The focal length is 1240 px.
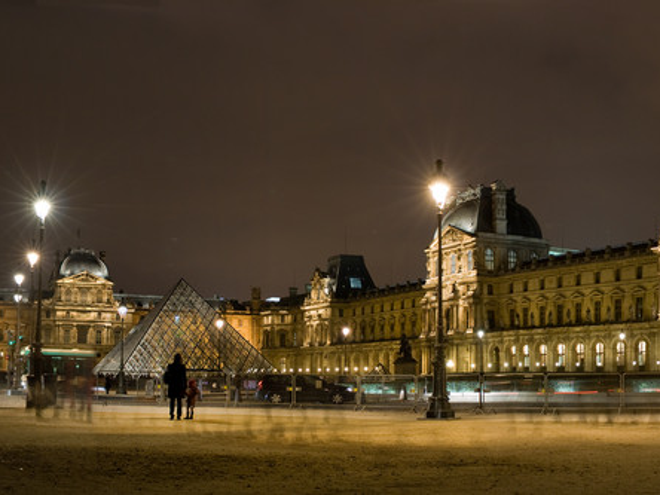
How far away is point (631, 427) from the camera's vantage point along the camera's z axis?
22.7 meters

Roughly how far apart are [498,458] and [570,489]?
3.43 meters

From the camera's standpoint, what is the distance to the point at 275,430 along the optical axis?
21838 millimetres

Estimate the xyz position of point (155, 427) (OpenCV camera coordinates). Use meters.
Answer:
(-3.14, 3.23, 22.14)

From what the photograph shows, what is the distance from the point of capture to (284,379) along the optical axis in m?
41.6

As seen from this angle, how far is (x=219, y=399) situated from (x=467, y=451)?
2802 centimetres

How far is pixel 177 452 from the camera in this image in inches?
628

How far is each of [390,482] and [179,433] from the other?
26.9 ft

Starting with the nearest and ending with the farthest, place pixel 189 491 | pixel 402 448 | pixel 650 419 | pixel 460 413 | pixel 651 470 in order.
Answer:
pixel 189 491 → pixel 651 470 → pixel 402 448 → pixel 650 419 → pixel 460 413

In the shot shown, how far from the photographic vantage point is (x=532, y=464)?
1466 cm

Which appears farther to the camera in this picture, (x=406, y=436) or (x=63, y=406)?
(x=63, y=406)

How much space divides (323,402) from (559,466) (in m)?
26.4

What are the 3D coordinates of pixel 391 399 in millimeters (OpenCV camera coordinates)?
(2147, 5299, 43410)

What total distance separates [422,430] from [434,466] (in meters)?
7.39

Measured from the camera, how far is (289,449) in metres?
16.8

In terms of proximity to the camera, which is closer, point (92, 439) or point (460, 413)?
point (92, 439)

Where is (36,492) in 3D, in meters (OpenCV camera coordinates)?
(-2.69, 2.25, 11.24)

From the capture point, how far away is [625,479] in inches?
513

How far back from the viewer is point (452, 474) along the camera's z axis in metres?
13.5

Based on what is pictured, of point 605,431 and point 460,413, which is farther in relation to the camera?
point 460,413

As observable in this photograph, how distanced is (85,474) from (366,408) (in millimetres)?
22045

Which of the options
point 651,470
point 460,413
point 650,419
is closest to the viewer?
point 651,470

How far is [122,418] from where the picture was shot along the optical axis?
2615 cm
